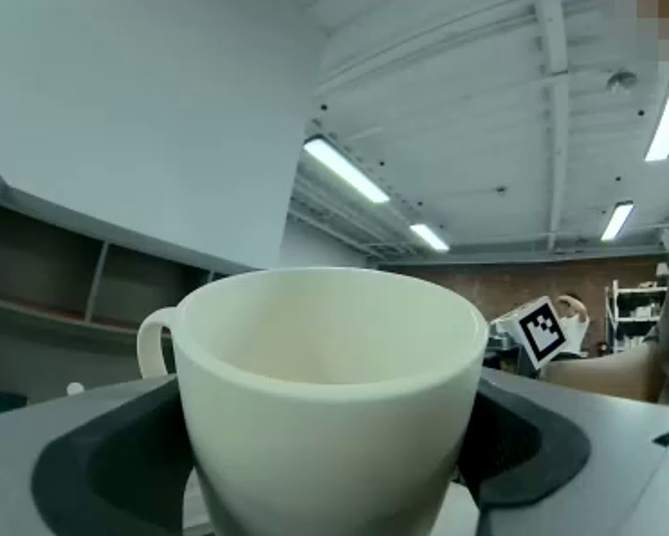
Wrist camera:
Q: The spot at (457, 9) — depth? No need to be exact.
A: 1.12m
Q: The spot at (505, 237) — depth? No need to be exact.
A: 4.21m
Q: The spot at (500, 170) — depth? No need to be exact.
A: 2.65m
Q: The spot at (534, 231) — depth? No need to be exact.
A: 3.87m
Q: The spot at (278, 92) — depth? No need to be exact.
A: 1.13m
